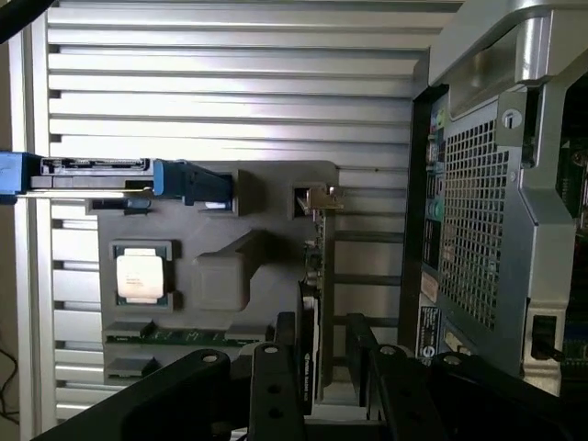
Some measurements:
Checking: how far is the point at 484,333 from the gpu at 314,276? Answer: 111 mm
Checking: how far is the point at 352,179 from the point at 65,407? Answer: 360 mm
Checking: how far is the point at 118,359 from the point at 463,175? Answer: 332 mm
